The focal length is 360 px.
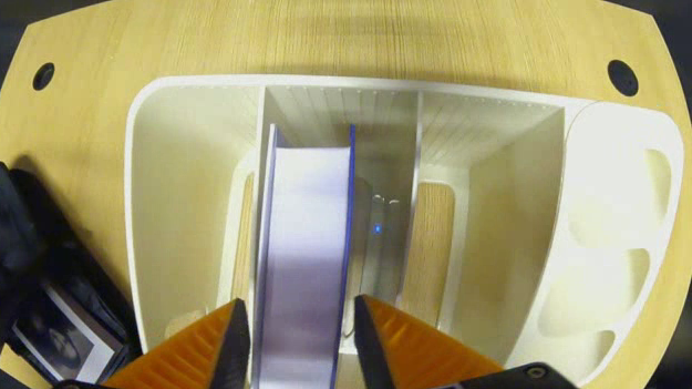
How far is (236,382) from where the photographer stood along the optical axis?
102mm

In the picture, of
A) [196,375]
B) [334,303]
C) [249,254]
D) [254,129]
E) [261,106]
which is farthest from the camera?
[249,254]

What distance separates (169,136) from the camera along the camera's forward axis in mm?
217

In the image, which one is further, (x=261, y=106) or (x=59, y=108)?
(x=59, y=108)

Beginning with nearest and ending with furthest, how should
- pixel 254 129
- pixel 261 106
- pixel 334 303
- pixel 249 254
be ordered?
pixel 334 303 < pixel 261 106 < pixel 254 129 < pixel 249 254

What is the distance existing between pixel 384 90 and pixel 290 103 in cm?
5.5

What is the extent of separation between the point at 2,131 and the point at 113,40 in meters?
0.30

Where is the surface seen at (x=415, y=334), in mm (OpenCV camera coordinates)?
(27, 57, 119)

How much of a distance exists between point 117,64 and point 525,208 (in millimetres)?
504

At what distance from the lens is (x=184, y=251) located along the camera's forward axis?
0.27 meters

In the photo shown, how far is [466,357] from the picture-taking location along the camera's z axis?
0.329ft

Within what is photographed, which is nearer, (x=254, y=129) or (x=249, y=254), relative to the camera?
(x=254, y=129)

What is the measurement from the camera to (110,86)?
378 mm

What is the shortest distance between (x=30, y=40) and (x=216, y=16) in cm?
43.4

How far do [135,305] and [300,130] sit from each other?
18.3cm

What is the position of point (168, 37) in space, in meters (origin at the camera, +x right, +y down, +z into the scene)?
(-0.225, -0.231, 0.377)

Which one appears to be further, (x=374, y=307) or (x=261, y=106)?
(x=261, y=106)

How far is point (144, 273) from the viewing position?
212mm

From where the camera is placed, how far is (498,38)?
35.0cm

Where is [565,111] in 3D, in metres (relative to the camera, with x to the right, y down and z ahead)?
(0.122, -0.046, 0.162)

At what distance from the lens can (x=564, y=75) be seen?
341 mm

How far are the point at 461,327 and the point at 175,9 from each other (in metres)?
0.55

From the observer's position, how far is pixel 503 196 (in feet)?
0.84
